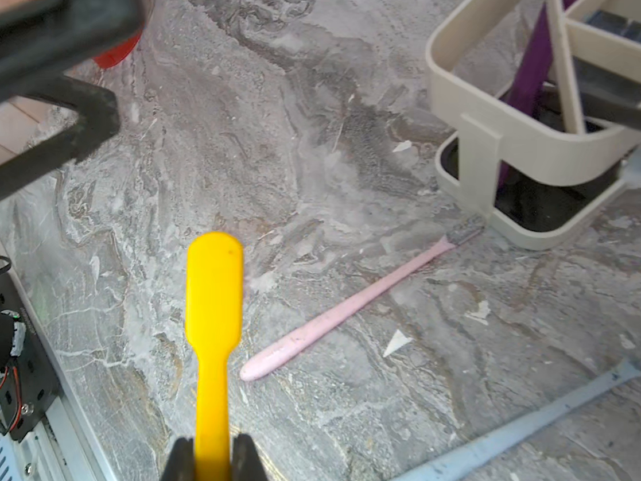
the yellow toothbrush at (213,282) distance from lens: 90 millimetres
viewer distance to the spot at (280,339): 284 millimetres
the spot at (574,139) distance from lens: 170 millimetres
